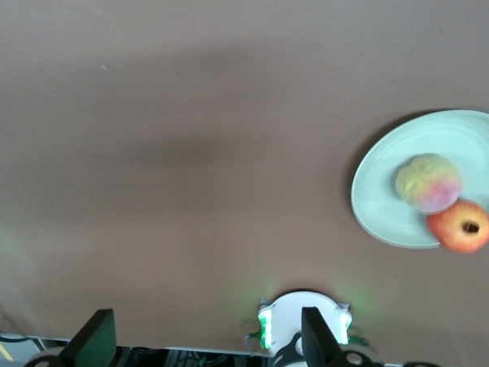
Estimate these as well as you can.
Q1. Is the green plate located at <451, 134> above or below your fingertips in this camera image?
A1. In the camera image, the green plate located at <451, 134> is above the fingertips.

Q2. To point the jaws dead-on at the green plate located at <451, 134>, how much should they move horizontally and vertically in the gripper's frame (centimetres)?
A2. The gripper should go 31.7 cm right and 11.4 cm up.

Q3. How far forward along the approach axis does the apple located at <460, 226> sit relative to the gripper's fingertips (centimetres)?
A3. I'd say 26.3 cm.

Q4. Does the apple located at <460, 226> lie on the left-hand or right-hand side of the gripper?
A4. Easy: right.

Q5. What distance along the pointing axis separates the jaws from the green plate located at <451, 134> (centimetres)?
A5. Something like 27.5 cm.

